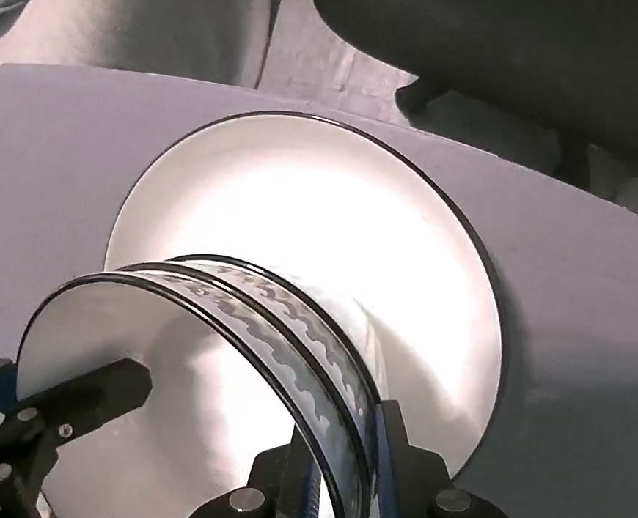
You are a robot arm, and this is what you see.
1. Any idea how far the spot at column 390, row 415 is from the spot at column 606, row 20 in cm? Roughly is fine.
41 centimeters
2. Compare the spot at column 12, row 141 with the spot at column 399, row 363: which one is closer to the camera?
The spot at column 399, row 363
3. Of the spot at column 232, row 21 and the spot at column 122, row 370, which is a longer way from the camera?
The spot at column 232, row 21
